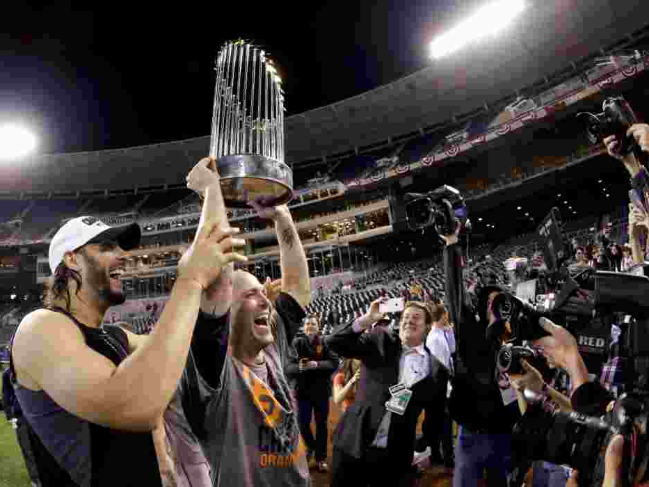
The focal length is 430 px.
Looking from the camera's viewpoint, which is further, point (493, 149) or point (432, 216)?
point (493, 149)

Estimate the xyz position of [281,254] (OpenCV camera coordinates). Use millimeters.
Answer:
(-253, 67, 2526)

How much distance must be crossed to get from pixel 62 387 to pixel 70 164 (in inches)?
1677

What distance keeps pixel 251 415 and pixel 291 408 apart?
28 cm

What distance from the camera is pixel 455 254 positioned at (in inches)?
126

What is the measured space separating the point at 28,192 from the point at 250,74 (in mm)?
46950

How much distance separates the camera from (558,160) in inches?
1078

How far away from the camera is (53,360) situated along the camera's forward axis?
1.11 m

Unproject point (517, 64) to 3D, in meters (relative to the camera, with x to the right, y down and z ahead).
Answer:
(13.14, -12.17, 29.41)

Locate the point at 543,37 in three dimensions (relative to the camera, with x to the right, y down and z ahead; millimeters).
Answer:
(13987, -13166, 27634)

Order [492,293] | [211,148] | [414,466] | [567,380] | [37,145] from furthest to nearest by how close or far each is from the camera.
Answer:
[37,145], [414,466], [567,380], [492,293], [211,148]

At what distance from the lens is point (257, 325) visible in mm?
1977

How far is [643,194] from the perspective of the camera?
100 inches

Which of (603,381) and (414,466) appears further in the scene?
(414,466)

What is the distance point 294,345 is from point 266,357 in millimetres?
4351

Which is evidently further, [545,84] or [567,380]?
[545,84]

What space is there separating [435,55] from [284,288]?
3135cm

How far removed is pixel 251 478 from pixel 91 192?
46292mm

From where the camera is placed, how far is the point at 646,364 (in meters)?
1.35

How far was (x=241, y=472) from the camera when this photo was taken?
1741 mm

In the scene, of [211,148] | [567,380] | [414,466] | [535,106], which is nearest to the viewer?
[211,148]

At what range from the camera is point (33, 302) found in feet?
141

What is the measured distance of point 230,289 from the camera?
1412 millimetres
